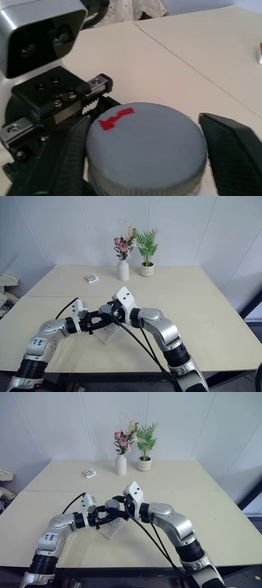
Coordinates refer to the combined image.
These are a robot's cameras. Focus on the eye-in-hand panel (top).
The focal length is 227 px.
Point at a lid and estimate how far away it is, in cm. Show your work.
Pixel: (145, 150)
Edge pixels: (87, 153), (206, 153)
Apparent size = 206 − 87 = 119 px
Real size ≈ 4.5 cm
Distance from the camera = focal length × real size / apparent size = 227 × 4.5 / 119 = 8.6 cm
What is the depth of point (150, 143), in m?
0.09
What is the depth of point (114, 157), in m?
0.08
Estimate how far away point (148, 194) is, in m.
0.07
